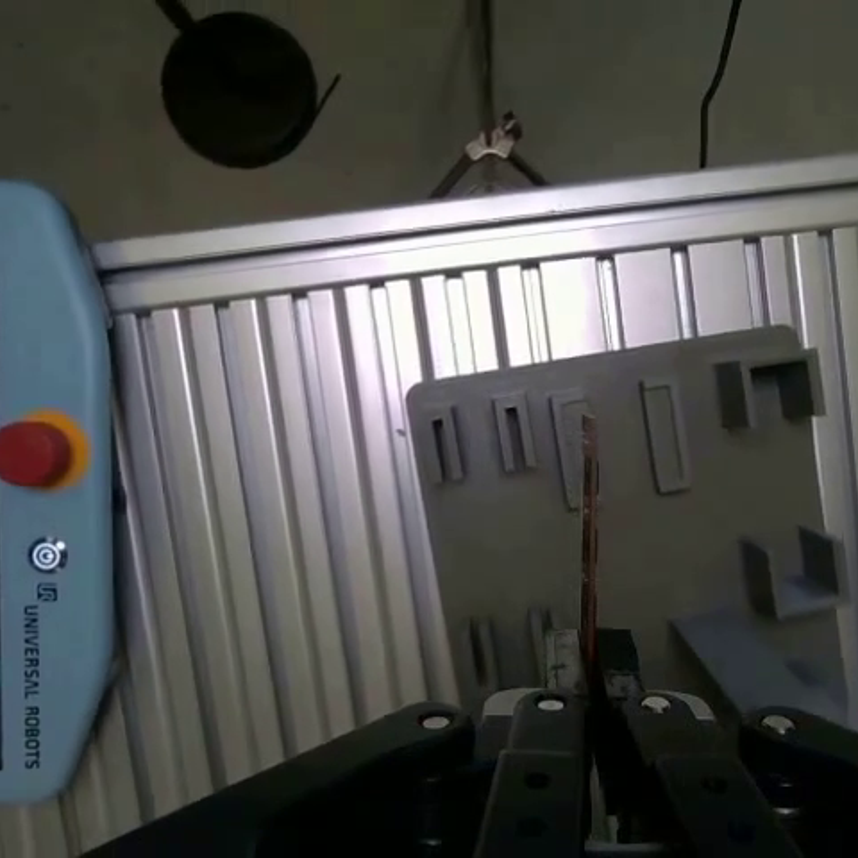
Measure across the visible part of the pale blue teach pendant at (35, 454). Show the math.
True size ≈ 28.9 cm
Edge pixels: (35, 188), (35, 801)
Size in the image = 801 − 188 = 613 px
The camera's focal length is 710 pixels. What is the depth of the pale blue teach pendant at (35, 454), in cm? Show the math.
Depth = focal length × true size / size in the image = 710 × 28.9 / 613 = 33.5 cm
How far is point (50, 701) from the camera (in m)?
0.333
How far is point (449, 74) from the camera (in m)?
1.133
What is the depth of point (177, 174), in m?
1.136
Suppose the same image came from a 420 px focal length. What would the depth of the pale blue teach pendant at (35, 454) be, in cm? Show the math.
Depth = focal length × true size / size in the image = 420 × 28.9 / 613 = 19.8 cm
